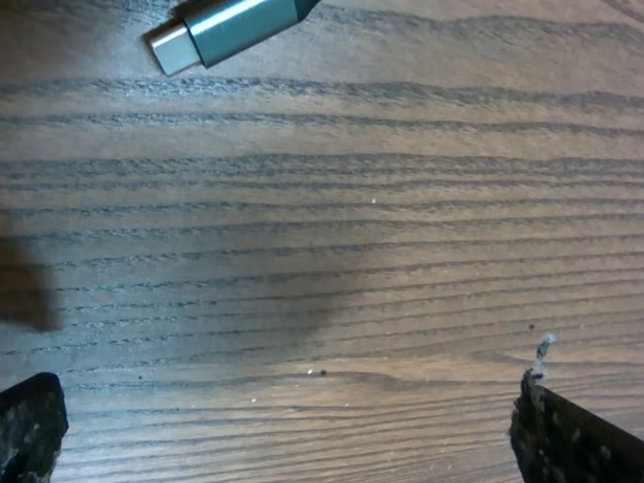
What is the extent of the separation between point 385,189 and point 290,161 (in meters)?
0.03

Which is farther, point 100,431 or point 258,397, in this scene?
point 258,397

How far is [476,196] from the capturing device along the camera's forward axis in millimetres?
144

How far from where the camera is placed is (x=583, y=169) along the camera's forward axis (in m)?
0.16

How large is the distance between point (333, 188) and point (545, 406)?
0.07m

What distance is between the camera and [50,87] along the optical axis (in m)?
0.08

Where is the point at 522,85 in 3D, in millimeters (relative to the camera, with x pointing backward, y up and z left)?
(-133, 44, -56)

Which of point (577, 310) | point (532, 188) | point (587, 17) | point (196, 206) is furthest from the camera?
point (577, 310)

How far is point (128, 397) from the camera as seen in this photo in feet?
0.40

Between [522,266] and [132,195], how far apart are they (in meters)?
0.14

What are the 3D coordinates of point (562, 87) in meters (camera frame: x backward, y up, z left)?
(-0.140, 0.046, -0.071)

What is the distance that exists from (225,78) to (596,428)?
3.63 inches

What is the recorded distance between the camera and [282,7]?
3.47 inches

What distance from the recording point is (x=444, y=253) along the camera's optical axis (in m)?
0.15

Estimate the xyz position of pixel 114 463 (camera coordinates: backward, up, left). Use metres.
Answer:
(-0.129, -0.064, 0.060)

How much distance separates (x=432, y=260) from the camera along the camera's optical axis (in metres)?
0.15

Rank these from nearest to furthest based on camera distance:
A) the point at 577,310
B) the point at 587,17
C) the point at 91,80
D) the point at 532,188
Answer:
the point at 91,80, the point at 587,17, the point at 532,188, the point at 577,310

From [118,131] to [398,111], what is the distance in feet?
0.22

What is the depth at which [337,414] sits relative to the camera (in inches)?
6.43

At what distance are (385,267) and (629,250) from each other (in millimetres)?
123

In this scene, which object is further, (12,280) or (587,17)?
(587,17)

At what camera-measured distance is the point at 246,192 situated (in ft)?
0.36

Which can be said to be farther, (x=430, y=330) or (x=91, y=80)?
(x=430, y=330)
